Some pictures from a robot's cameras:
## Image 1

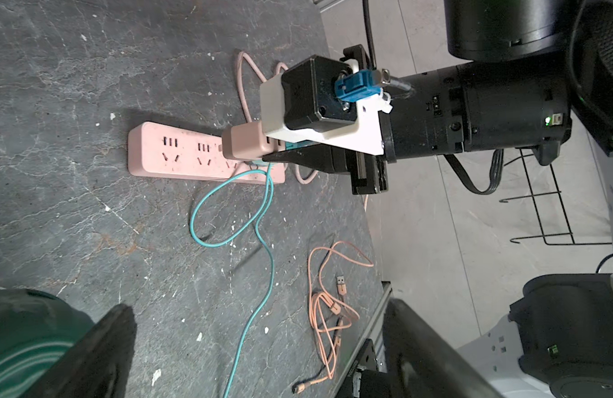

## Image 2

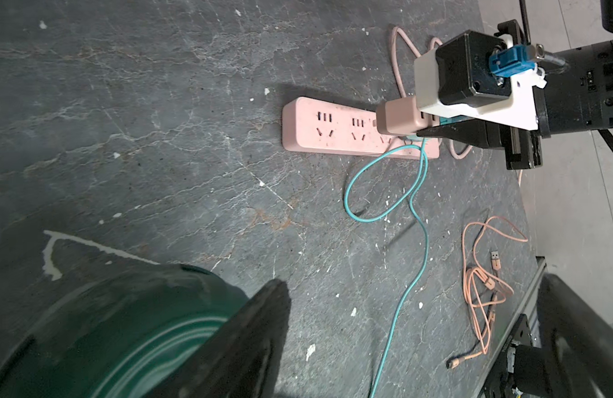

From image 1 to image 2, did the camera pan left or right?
left

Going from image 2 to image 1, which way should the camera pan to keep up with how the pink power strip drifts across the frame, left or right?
left

